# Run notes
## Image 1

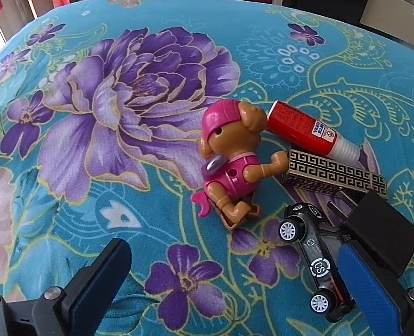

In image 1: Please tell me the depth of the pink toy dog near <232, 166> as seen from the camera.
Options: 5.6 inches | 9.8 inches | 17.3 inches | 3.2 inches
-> 5.6 inches
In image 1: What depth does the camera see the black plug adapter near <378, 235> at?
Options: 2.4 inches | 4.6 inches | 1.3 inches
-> 4.6 inches
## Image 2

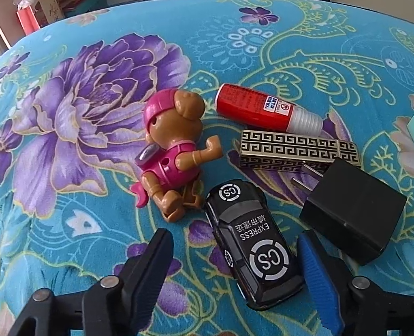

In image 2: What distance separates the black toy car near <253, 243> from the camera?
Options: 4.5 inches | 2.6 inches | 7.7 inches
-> 4.5 inches
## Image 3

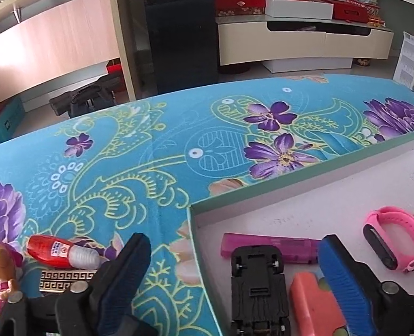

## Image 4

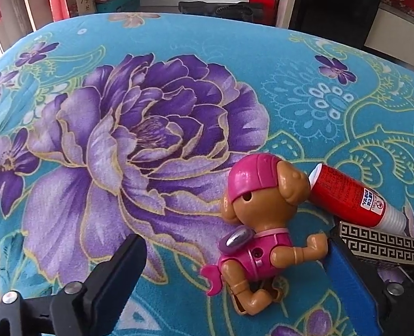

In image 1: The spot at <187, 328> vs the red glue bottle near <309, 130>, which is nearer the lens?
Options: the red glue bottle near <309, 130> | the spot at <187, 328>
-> the spot at <187, 328>
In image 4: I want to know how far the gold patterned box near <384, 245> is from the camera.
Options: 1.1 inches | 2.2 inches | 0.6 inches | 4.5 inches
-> 4.5 inches
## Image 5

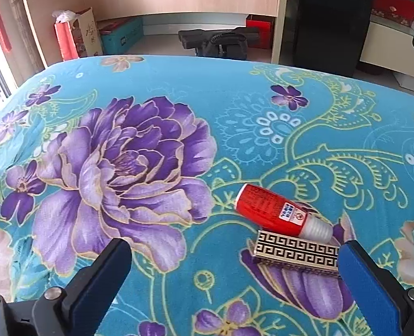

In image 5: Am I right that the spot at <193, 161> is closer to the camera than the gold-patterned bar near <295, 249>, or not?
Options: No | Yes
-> No
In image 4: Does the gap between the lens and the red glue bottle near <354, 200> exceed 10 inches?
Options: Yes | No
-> No
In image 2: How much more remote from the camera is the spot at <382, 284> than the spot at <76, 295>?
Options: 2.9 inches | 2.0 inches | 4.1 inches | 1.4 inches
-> 1.4 inches
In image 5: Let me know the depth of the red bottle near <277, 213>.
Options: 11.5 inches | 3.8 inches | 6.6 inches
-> 6.6 inches
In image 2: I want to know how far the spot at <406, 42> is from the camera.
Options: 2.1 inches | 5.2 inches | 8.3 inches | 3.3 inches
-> 8.3 inches
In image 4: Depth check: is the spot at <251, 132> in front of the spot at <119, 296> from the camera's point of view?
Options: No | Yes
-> No
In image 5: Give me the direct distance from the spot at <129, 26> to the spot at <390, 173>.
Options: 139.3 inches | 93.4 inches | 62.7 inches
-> 62.7 inches
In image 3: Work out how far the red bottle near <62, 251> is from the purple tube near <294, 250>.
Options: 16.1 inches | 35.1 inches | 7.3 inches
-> 7.3 inches
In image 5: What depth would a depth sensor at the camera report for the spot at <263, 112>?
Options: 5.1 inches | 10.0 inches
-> 10.0 inches
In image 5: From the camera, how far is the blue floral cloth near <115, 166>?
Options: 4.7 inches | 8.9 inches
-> 8.9 inches
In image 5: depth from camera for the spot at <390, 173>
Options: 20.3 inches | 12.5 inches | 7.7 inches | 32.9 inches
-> 7.7 inches
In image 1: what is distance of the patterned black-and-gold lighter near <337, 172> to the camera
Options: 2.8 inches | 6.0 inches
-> 6.0 inches
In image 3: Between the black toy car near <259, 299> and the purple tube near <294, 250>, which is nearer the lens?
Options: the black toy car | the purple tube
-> the black toy car
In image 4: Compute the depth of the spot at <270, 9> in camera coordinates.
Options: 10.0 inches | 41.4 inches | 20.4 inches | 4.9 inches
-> 41.4 inches
